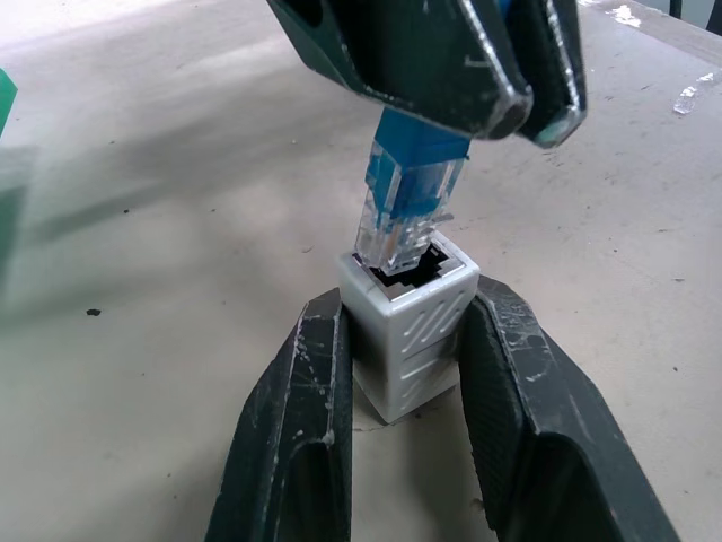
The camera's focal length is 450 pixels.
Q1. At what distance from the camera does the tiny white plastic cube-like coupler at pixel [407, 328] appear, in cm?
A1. Somewhere near 7.3 centimeters.

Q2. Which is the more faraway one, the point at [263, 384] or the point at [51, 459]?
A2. the point at [51, 459]

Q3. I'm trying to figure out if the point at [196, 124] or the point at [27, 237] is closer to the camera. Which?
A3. I'd say the point at [27, 237].

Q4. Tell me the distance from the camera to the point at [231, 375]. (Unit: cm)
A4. The point at [231, 375] sits about 9.8 centimeters away.

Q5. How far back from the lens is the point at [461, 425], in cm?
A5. Roughly 9.0 centimeters.

